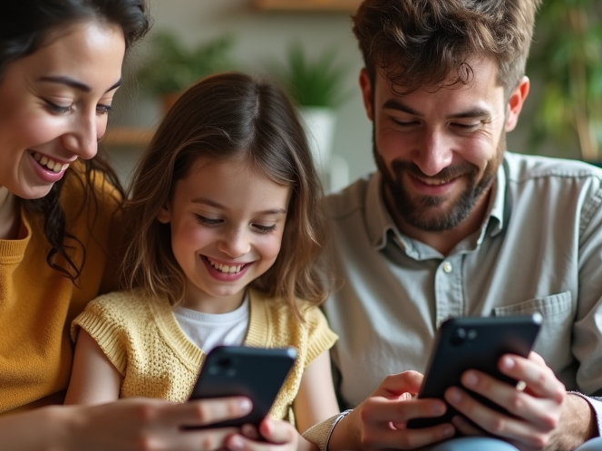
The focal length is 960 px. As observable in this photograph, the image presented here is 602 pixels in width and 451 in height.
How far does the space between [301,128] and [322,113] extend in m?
2.47

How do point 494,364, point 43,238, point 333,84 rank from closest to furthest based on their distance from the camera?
point 494,364
point 43,238
point 333,84

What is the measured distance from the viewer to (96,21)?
132 centimetres

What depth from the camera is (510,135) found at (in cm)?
435

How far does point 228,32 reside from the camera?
434cm

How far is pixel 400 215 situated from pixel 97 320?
0.57 meters

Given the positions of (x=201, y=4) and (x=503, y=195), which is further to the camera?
(x=201, y=4)

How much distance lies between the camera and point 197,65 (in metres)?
3.97

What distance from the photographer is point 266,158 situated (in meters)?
1.50

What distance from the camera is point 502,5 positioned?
1.63m

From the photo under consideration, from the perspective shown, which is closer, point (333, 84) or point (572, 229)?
point (572, 229)

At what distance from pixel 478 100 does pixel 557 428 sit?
0.55 m

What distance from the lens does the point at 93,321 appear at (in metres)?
1.46

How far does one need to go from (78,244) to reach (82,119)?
11.2 inches

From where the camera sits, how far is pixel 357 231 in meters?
1.76

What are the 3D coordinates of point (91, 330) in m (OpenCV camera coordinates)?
(-0.32, 0.16, 1.44)

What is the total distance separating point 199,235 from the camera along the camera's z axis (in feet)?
4.83

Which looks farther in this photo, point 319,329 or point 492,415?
point 319,329

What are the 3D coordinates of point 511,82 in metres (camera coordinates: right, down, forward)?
(0.36, -0.25, 1.65)

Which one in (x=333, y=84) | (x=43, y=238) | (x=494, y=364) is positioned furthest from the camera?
(x=333, y=84)

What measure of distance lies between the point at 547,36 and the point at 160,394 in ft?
10.6

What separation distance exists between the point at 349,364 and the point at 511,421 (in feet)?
1.50

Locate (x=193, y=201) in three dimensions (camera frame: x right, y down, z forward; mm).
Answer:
(-168, -37, 1489)
